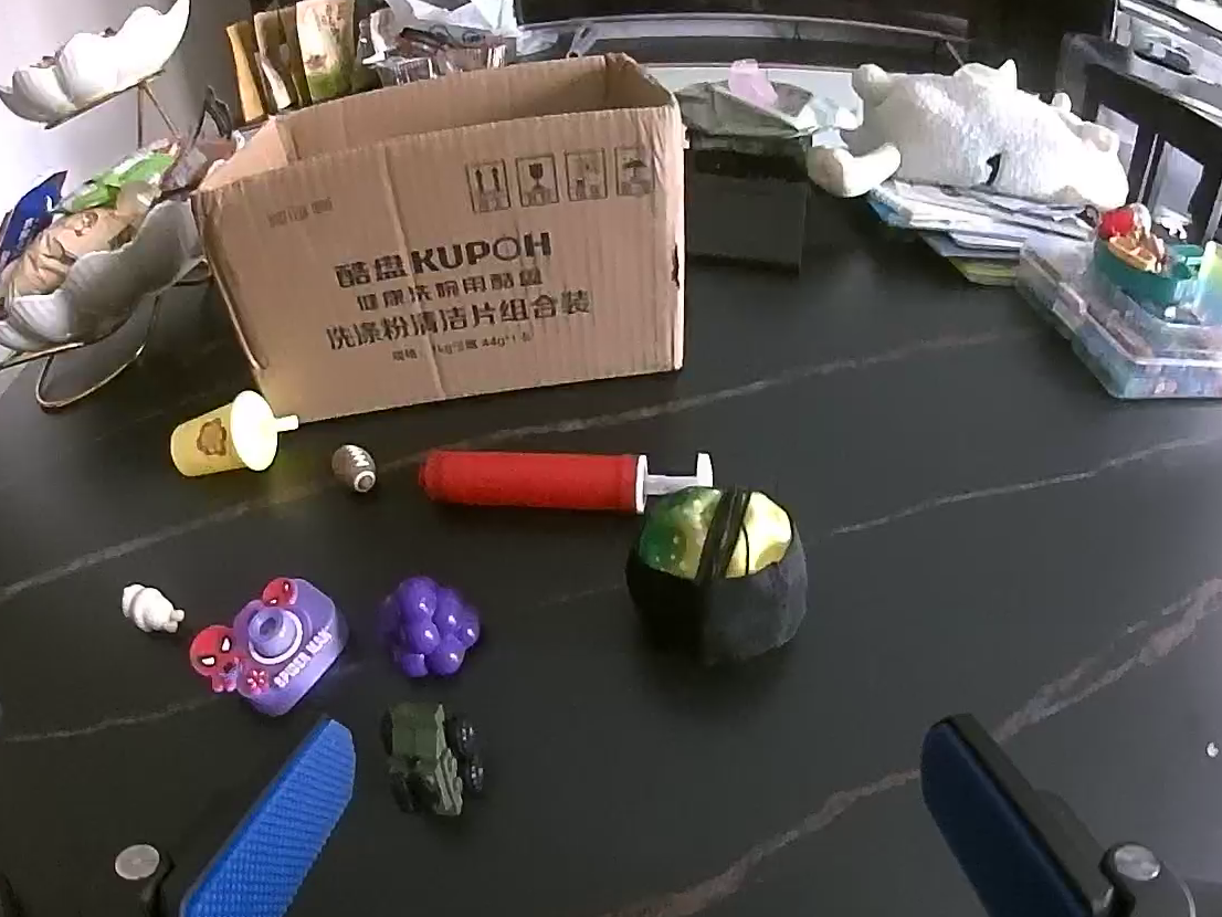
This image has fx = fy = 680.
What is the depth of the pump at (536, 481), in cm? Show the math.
True span ≈ 13.1 cm
Endpoints: (419, 480), (713, 483)
Span in pixels = sqrt((713 - 419)^2 + (483 - 480)^2) = 294 px
Depth = focal length * true span / span in pixels = 680 * 13.1 / 294 = 30.3 cm
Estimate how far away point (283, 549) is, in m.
0.29
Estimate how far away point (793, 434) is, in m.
0.33
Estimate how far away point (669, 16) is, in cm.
130.7
